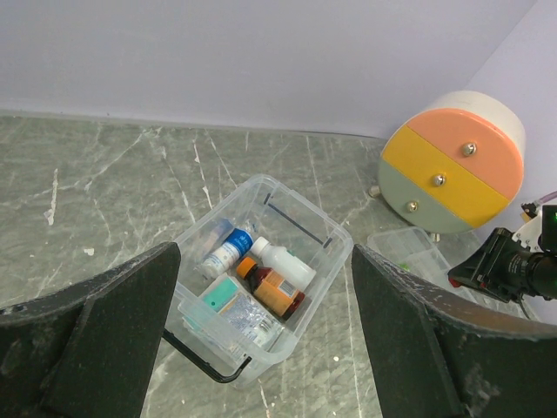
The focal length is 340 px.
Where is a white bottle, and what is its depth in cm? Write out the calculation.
Position in the image: (275, 257)
Opposite edges: (254, 242), (310, 281)
Size in pixels = sqrt((310 - 254)^2 + (281 - 242)^2) = 68 px
Real size: about 10.1 cm
Depth = focal length * real size / size in pixels = 340 * 10.1 / 68 = 50.5 cm
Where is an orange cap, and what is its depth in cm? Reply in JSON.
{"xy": [242, 269], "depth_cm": 47.4}
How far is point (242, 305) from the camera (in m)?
0.422
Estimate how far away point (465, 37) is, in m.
0.740
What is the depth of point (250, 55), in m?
0.627
